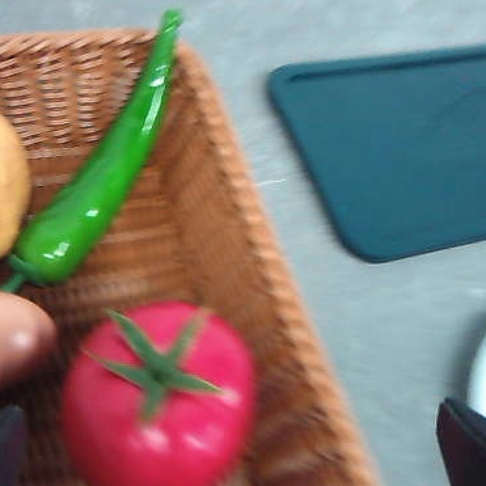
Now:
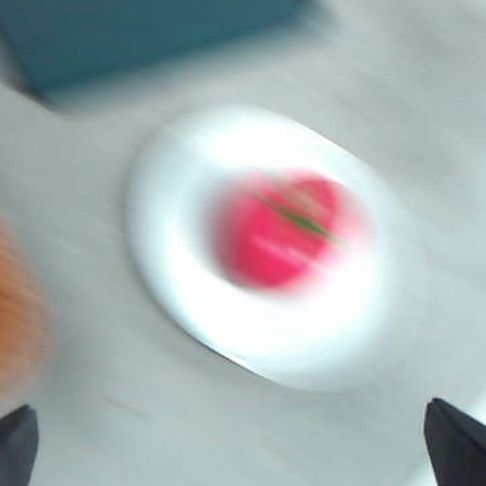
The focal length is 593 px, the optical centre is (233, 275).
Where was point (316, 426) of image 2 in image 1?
out of view
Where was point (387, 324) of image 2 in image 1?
out of view
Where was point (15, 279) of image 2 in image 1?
[363, 464]
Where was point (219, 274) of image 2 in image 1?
out of view
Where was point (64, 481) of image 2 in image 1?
out of view
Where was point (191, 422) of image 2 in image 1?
out of view
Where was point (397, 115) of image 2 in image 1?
out of view
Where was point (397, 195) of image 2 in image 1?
out of view
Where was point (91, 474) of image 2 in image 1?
out of view
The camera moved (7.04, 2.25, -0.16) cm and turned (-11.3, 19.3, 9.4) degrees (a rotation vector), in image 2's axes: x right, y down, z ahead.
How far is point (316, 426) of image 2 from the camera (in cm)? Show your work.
In image 1: out of view, so can't triangulate
Estimated depth ~ 36.7 cm
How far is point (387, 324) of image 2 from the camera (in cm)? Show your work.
In image 1: out of view, so can't triangulate
Estimated depth ~ 41.7 cm
